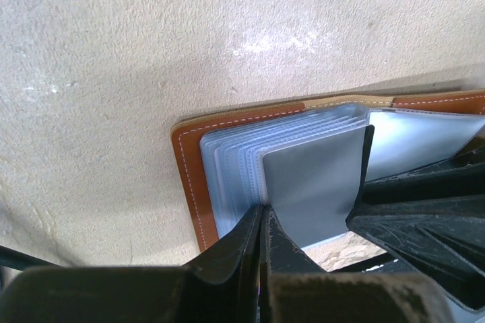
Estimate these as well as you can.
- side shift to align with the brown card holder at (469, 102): 4.5 inches to the right.
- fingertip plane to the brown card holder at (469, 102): 1.9 inches.
